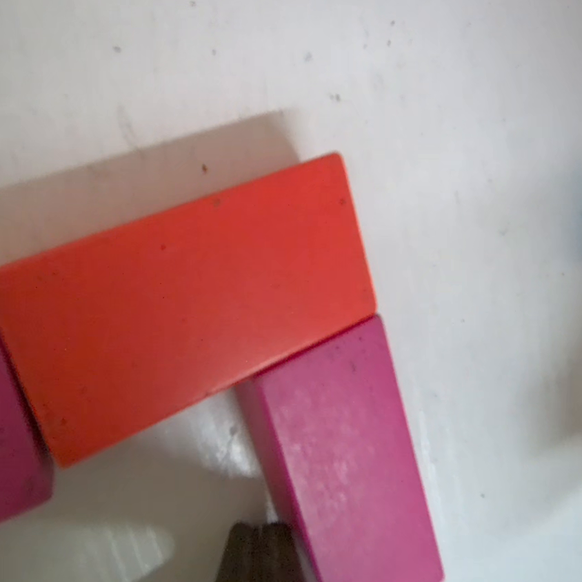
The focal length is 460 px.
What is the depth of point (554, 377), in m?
0.128
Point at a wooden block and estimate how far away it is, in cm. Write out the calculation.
Position in the image: (146, 314)
Edge pixels: (16, 372), (363, 253)
Size in the image = √((363 - 16)² + (372 - 253)²) = 367 px
Real size ≈ 5.9 cm
Depth = focal length · real size / size in the image = 460 · 5.9 / 367 = 7.4 cm
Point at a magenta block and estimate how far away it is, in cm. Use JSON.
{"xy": [320, 405], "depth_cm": 8.4}
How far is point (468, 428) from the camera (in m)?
0.117
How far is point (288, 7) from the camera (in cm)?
8.6
